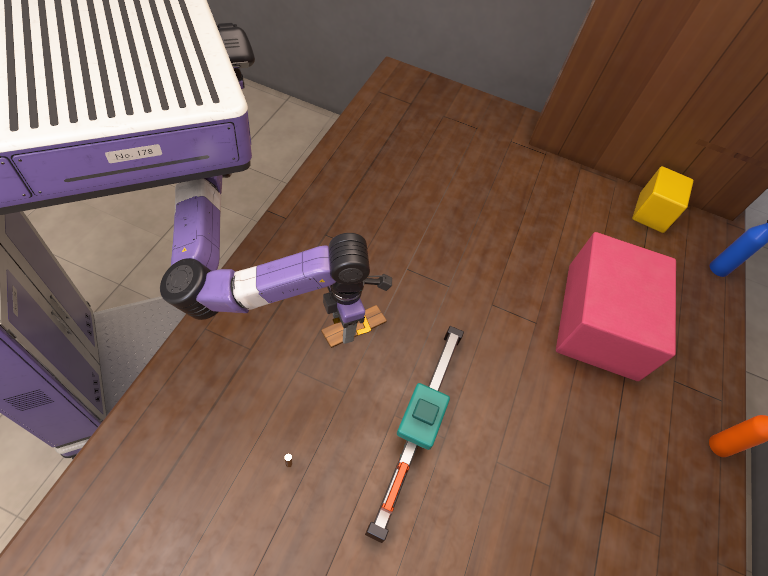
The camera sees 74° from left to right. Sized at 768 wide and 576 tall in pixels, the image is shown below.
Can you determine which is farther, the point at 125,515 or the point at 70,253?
the point at 70,253

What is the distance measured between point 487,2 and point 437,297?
149.9 centimetres

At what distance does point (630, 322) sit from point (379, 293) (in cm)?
68.8

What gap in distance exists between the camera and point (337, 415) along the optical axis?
1.286m

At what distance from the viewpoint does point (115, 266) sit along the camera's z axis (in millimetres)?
2286

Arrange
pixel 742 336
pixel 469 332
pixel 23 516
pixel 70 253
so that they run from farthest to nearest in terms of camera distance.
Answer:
pixel 70 253 → pixel 23 516 → pixel 742 336 → pixel 469 332

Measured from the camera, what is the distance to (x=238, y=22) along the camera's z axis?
111.27 inches

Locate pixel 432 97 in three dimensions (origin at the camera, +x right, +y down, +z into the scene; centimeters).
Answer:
(19.6, -76.9, 204.6)

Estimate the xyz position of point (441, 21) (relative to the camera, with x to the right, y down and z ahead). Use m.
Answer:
(0.270, -1.250, 2.375)

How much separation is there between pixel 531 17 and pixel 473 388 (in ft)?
5.645

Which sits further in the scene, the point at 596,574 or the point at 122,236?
the point at 122,236

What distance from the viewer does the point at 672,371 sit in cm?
148.2

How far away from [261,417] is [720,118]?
5.461ft

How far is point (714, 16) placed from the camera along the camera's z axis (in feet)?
4.657

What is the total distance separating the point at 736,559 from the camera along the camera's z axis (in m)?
1.217

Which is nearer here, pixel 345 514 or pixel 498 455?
pixel 345 514

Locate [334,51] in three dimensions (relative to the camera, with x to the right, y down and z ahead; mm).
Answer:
(-266, -1272, 2725)

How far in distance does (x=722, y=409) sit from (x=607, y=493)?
467mm

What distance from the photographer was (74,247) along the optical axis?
7.590 ft

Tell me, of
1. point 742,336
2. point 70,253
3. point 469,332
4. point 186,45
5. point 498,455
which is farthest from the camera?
point 70,253

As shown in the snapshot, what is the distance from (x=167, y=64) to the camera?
0.916m

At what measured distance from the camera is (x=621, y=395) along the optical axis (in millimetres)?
1418

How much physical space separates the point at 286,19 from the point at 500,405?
234.7cm
